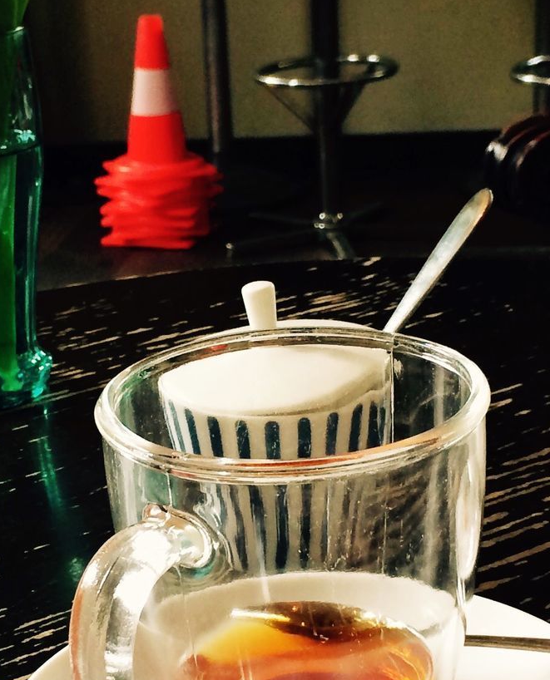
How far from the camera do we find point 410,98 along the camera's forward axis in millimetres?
3229

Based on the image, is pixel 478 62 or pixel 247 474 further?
pixel 478 62

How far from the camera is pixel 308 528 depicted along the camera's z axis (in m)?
0.35

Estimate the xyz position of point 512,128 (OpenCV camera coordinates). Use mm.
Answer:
(217, -193, 1174)

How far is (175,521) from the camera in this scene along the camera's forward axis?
314mm

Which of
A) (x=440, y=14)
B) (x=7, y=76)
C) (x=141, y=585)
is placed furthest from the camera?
(x=440, y=14)

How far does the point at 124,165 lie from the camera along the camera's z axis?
106 inches

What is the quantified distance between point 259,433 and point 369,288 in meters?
0.38

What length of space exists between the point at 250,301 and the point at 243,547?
18 centimetres

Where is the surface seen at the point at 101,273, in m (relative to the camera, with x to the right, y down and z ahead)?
(-0.34, -0.13, 2.53)

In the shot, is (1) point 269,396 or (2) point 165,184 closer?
(1) point 269,396

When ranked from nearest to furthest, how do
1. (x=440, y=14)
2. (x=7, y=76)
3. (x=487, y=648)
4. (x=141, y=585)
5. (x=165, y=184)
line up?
(x=141, y=585), (x=487, y=648), (x=7, y=76), (x=165, y=184), (x=440, y=14)

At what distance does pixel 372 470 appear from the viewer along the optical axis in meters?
0.33

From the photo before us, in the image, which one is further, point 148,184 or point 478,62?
point 478,62

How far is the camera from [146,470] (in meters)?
0.35

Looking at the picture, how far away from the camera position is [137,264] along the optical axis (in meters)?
2.58

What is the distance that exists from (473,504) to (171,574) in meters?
0.09

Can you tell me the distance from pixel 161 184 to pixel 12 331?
77.2 inches

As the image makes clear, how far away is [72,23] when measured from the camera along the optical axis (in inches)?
128

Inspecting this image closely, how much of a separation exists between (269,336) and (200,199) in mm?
2215

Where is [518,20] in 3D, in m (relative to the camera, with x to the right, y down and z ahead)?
(0.60, -0.78, 3.15)

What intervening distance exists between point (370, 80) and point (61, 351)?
1.76 metres

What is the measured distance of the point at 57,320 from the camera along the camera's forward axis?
32.4 inches
